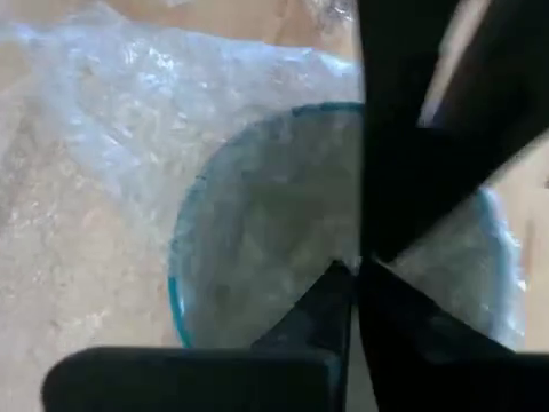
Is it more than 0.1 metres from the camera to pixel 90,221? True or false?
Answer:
true
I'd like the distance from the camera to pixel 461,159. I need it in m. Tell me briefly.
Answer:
0.081 metres from the camera.
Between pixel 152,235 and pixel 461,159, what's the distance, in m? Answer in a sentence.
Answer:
The distance is about 0.163 metres.
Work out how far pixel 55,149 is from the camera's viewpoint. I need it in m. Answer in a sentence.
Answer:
It's roughly 0.205 metres from the lens.
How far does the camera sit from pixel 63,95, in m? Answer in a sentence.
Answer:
It's roughly 0.210 metres from the lens.
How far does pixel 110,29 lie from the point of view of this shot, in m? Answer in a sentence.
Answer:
I'd estimate 0.216 metres.
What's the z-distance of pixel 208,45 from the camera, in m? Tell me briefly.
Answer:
Estimated at 0.218 metres.
